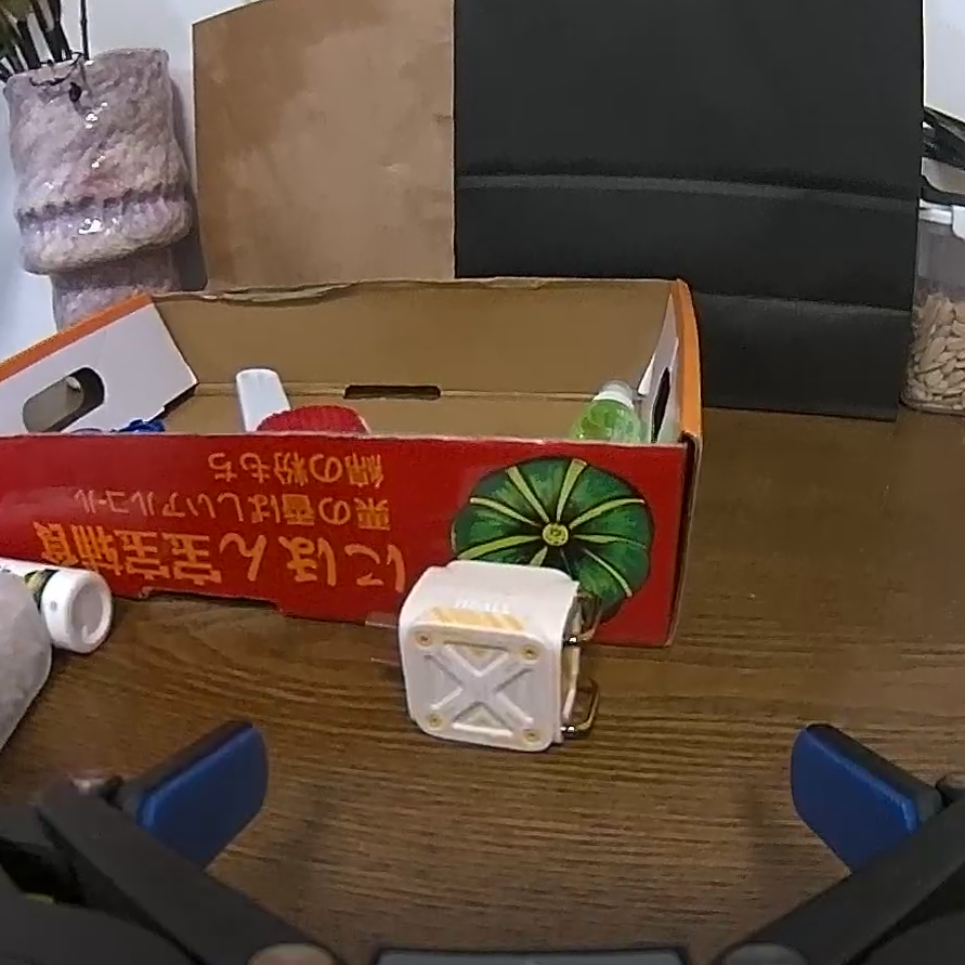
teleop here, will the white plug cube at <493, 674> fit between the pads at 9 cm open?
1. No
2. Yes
2
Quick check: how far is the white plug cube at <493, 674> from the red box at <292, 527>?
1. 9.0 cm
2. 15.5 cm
1
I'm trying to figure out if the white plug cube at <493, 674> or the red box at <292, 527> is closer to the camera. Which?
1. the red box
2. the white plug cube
2
